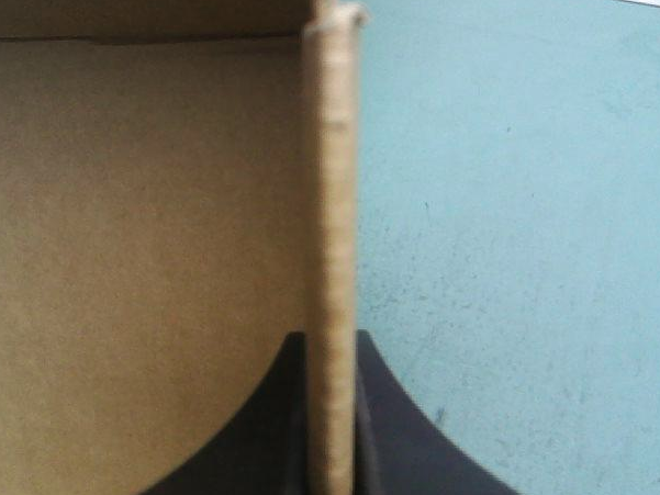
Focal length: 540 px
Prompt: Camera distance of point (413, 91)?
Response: Maybe 0.433 m.

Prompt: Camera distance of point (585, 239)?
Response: Maybe 0.387 m.

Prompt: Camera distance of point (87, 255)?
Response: Maybe 0.182 m.

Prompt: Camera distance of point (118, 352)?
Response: Maybe 0.187 m.

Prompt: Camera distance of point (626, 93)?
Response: Maybe 0.421 m.

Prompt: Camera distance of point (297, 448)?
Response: Maybe 0.077 m.

